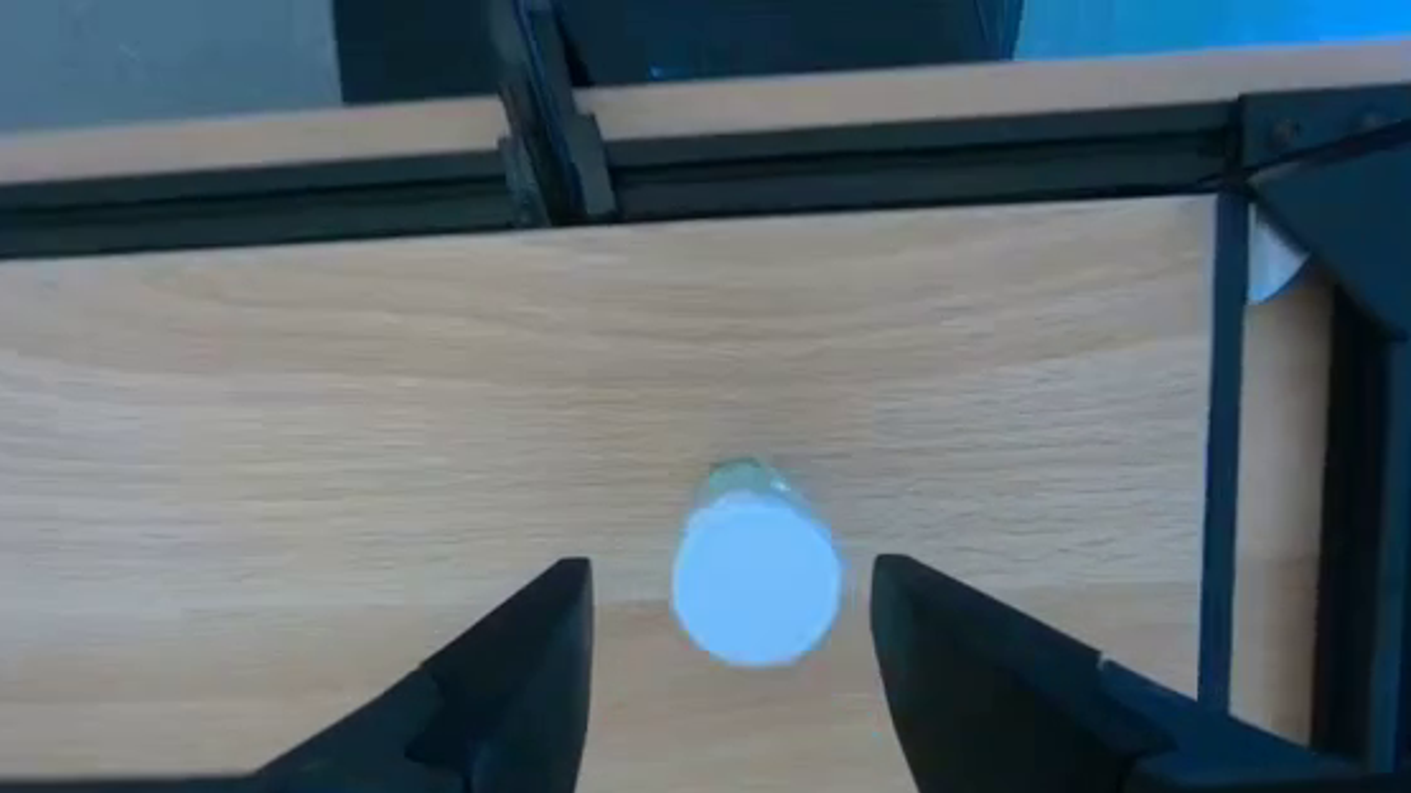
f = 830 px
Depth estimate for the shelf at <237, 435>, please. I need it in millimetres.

191 millimetres.

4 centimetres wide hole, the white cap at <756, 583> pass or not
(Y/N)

Y.

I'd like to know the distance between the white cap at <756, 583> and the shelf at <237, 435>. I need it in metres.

0.133 metres.

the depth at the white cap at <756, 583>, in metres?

0.127 metres.

